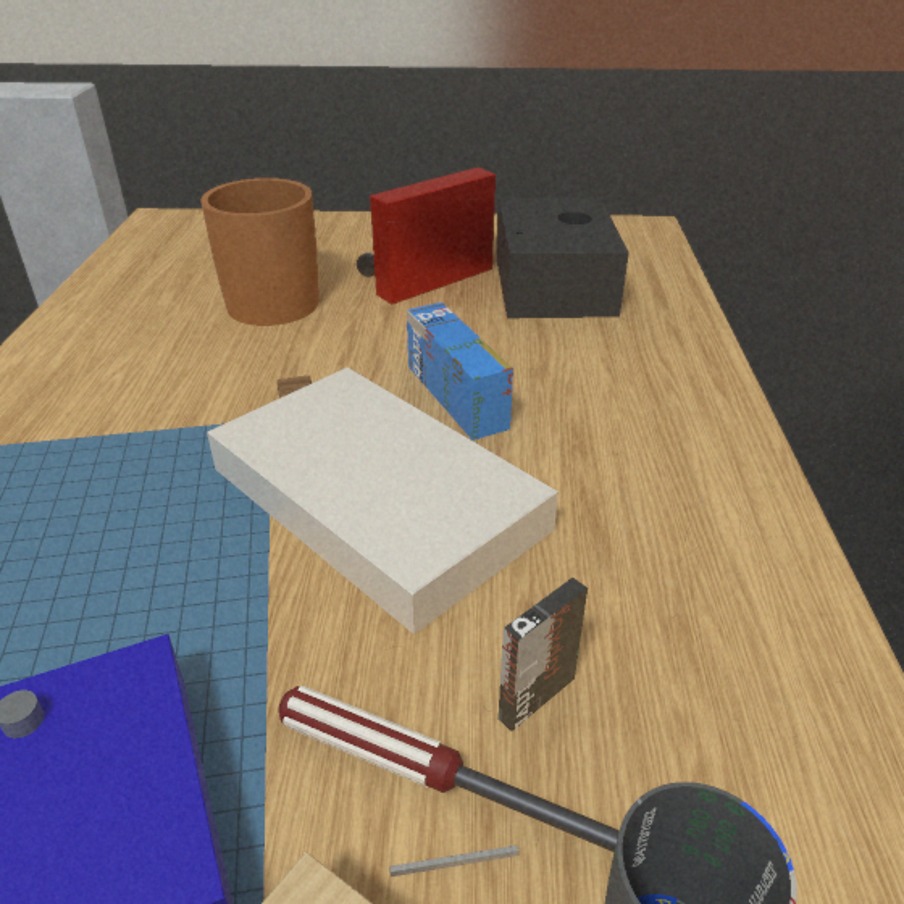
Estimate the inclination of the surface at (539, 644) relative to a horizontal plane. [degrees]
90
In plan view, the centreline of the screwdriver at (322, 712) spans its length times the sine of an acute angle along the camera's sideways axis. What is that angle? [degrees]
66
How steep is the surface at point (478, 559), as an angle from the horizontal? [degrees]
89
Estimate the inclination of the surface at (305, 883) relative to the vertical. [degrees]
90
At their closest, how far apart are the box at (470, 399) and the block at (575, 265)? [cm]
7.9
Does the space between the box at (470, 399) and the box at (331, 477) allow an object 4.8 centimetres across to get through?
No
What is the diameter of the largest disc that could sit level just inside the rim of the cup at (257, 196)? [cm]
7.0
